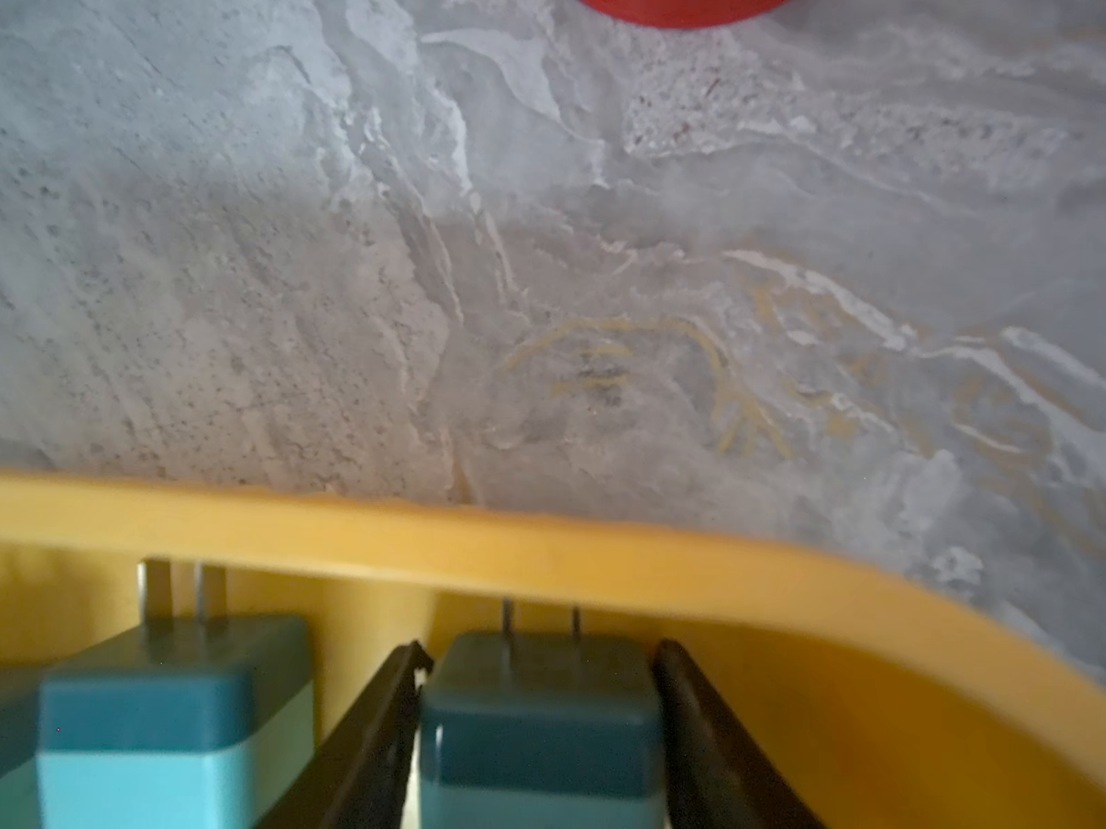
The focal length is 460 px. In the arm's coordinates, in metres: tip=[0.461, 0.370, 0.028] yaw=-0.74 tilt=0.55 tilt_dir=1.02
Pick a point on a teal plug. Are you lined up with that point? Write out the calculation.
Teal plug: at (542, 717)
Spot straight below the gripper: (548, 675)
Gap right in the image ≈ 0.002 m
Gap up in the image ≈ 0.003 m
Image right, in the arm's axes = (cos(yaw), sin(yaw)) = (cos(-0.74), sin(-0.74)) = (0.738, -0.674)
Image up, in the arm's axes = (-sin(yaw), cos(yaw)) = (0.674, 0.738)
Move = gap right × image right + gap up × image up = 0.002 × (0.738, -0.674) + 0.003 × (0.674, 0.738) = (0.003, 0.001) m
Goal = tip + move = (0.461, 0.370) + (0.003, 0.001) = (0.464, 0.371) m
Length of the move = √(0.003² + 0.001²) = 0.003 m
Lined up (within 0.02 m)? 0.003 < 0.02, so yes
